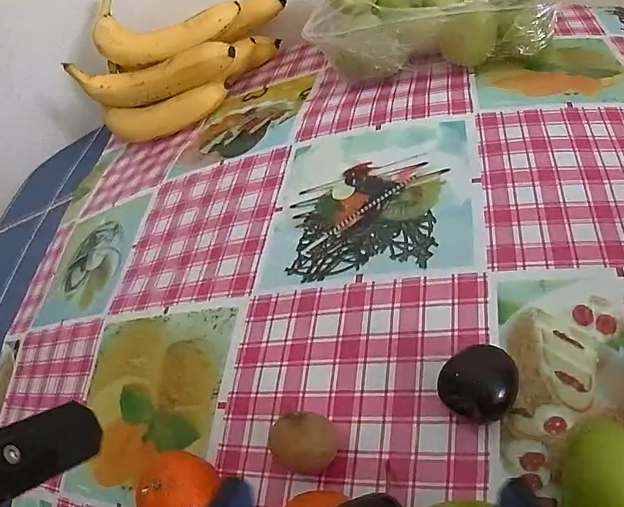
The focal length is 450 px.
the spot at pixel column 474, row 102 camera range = 273 mm.
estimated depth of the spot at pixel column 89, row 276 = 342 mm.
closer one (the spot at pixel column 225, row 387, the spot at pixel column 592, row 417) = The spot at pixel column 592, row 417.
